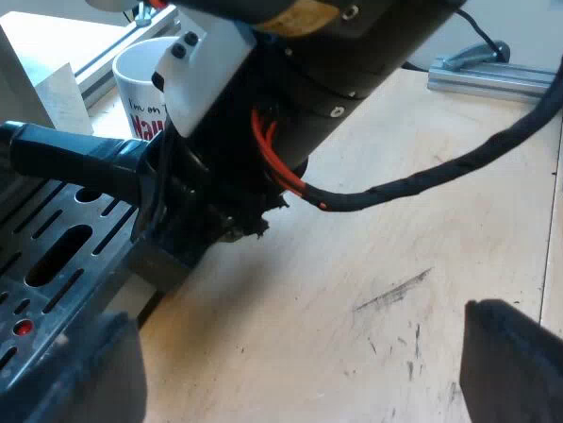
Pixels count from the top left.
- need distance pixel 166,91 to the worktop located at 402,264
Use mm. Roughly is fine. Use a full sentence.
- Pixel 166,91 and the worktop located at 402,264 are 255 mm apart.
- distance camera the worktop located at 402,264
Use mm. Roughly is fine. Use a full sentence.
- The estimated depth of the worktop located at 402,264 from the camera is 423 mm.
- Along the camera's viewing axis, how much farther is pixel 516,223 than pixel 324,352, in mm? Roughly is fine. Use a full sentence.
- Relative to pixel 324,352, pixel 516,223 is further back by 80 mm.
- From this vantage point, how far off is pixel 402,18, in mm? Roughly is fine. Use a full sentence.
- The distance between the camera and pixel 402,18 comes out to 181 mm.
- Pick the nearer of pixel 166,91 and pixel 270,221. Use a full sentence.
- Out of pixel 166,91 and pixel 270,221, closest to the camera is pixel 166,91.
